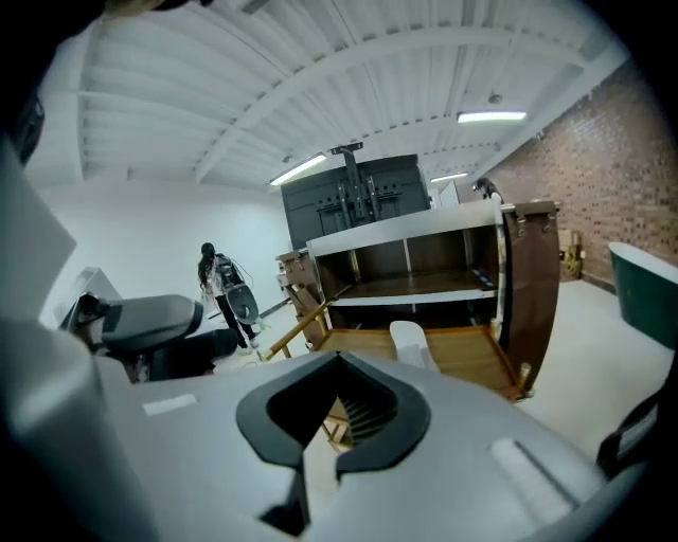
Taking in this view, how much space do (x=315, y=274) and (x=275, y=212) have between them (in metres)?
3.678

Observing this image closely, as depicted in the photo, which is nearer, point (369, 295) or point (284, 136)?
point (369, 295)

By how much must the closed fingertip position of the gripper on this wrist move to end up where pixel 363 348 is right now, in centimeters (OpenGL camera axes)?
(9.3, -23.1, -44.4)

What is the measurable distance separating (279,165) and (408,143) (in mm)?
2779

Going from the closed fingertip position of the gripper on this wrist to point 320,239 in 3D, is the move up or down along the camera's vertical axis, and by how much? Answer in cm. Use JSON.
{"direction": "up", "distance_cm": 19.0}

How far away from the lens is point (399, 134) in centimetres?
246.3

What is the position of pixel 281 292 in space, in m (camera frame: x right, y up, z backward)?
(-1.352, -0.484, -3.520)

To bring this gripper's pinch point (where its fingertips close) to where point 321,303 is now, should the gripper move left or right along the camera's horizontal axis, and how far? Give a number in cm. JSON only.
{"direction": "left", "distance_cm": 8.9}

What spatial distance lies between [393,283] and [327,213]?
76.1 cm

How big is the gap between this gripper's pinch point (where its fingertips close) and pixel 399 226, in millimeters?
504

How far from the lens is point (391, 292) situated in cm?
68.2

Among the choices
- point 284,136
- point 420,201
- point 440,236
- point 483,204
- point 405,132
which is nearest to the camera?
point 483,204

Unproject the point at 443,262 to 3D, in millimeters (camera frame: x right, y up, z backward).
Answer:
(599, 56, -840)

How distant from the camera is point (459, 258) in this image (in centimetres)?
79.6

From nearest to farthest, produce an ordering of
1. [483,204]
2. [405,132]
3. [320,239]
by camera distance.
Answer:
[483,204], [320,239], [405,132]

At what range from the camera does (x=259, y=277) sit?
307.0 centimetres

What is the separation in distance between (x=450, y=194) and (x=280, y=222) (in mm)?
3713

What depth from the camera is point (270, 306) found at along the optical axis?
319.5 cm

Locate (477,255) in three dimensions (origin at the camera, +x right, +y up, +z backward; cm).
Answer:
(67.8, 7.9, -65.2)

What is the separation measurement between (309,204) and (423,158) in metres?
4.131

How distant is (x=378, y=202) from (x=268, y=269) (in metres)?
2.911

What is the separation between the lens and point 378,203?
1.077 m

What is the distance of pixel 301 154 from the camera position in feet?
8.482

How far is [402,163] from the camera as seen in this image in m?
1.123

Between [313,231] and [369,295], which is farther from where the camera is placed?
[313,231]

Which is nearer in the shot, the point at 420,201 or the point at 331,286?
the point at 331,286

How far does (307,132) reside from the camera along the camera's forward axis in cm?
203.9
